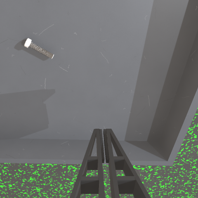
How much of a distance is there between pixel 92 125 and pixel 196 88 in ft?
0.373

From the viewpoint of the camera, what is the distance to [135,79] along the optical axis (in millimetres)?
203

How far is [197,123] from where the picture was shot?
0.247 m

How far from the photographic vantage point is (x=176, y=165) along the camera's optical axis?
291 mm

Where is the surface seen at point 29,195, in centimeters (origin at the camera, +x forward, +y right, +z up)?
(31.3, -11.0, -15.2)

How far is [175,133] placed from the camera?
0.214 m

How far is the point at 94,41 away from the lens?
0.584 ft

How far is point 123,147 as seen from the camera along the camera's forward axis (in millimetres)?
241

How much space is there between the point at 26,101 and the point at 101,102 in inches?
3.13

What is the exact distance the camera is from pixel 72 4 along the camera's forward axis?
0.160 m

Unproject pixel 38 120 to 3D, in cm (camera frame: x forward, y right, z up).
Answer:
(22.5, -6.8, -2.4)

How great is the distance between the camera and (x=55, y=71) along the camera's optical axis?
0.192 metres

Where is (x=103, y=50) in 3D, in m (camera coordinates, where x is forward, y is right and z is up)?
(0.183, 0.004, 0.044)

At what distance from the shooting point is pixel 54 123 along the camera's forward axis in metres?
0.229
